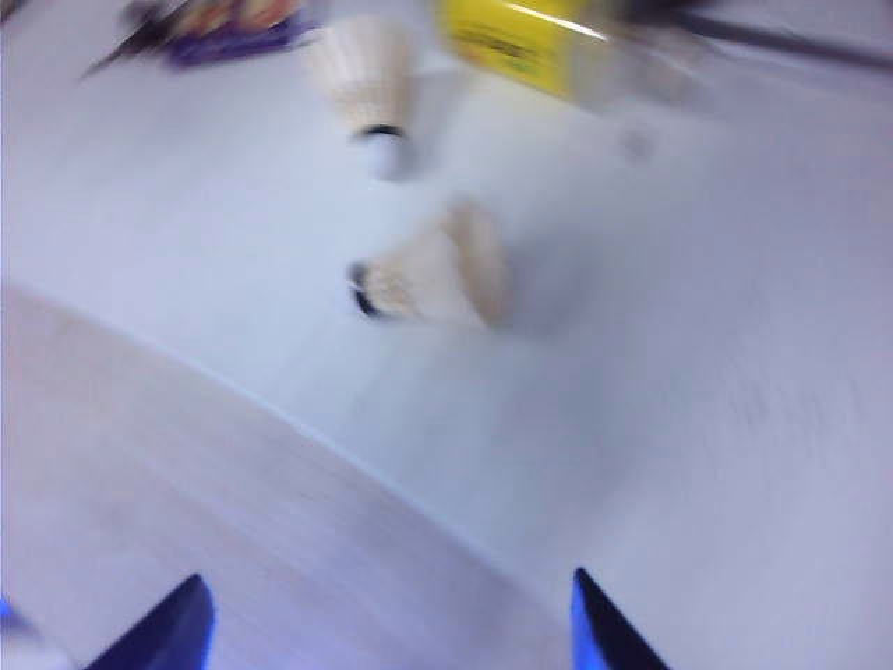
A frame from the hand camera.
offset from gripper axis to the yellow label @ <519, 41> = 3.8 cm to the right, 3.6 cm up.
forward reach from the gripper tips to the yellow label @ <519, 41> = 31.6 cm.
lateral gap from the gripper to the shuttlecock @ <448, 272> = 0.1 cm to the right.
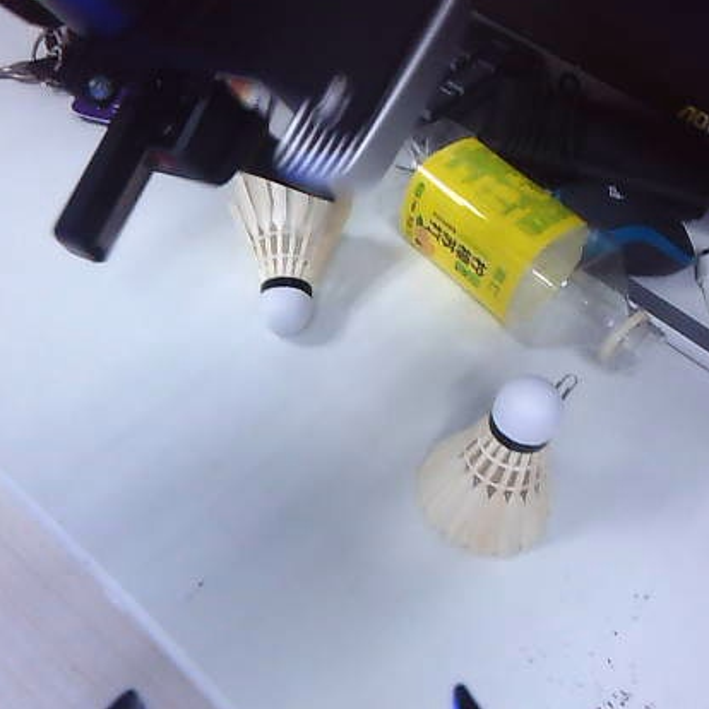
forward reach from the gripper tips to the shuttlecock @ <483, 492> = 19.7 cm.
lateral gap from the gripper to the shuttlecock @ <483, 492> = 4.9 cm to the right.
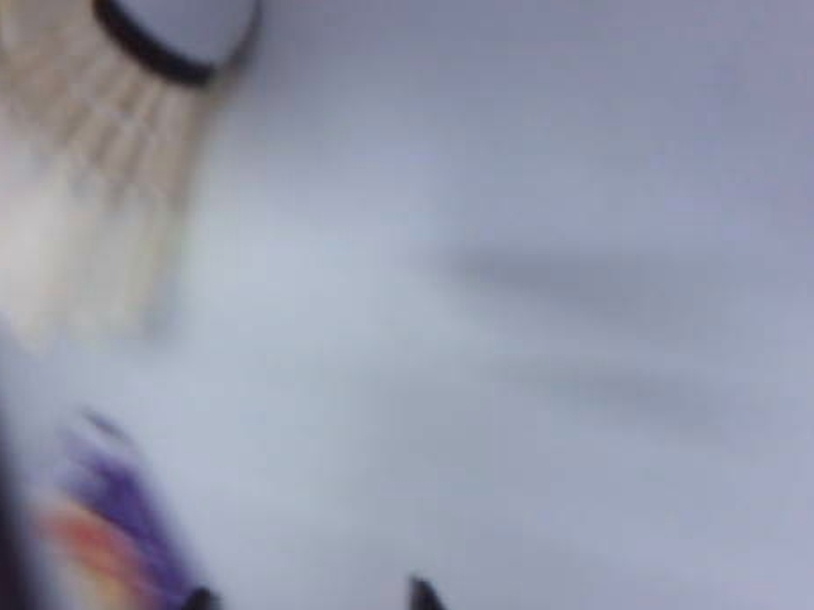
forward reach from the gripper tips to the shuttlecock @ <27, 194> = 8.3 cm.
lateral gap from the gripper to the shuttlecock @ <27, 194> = 6.4 cm to the left.
